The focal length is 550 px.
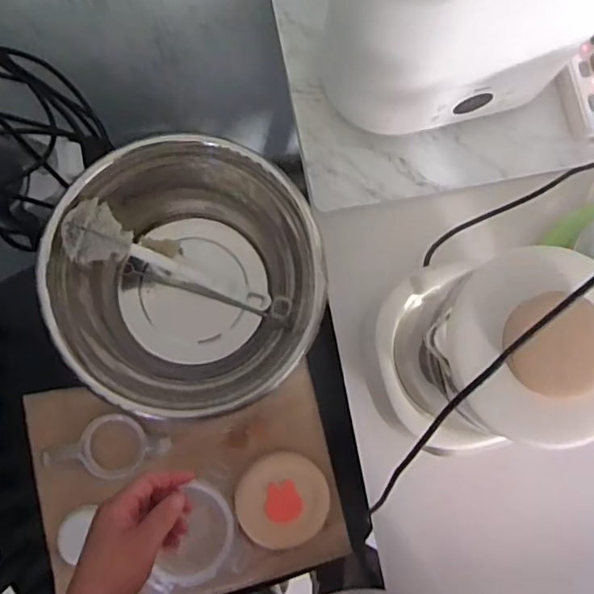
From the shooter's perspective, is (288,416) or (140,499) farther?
(288,416)

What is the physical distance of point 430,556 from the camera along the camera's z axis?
0.58 metres

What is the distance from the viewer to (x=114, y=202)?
728mm

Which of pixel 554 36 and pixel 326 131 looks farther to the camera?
pixel 326 131

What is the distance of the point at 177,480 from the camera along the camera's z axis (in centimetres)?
46.1

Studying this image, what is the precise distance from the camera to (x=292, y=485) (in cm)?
59.3

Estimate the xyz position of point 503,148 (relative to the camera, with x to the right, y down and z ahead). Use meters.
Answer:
(0.239, -0.173, 0.636)

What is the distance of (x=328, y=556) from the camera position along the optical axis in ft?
1.99

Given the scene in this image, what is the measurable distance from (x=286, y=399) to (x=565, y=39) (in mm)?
455

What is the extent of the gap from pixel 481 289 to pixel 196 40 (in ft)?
2.07

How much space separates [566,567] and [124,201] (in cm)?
67.2

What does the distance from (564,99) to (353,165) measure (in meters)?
0.26

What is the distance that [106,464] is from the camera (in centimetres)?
61.2

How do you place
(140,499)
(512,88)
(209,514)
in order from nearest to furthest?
1. (140,499)
2. (512,88)
3. (209,514)

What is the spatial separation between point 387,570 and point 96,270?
438 millimetres

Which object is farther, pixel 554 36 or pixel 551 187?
pixel 551 187

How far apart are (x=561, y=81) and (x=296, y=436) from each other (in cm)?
50.5

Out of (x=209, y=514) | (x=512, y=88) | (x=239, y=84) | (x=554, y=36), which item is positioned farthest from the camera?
(x=239, y=84)

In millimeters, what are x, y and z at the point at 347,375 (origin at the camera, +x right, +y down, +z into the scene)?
(55, 86, 599)

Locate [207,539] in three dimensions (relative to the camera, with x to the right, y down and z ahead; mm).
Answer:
(-119, 321, 725)

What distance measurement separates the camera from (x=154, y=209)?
750 mm

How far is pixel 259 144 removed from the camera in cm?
113.5

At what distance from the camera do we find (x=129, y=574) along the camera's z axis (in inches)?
15.49
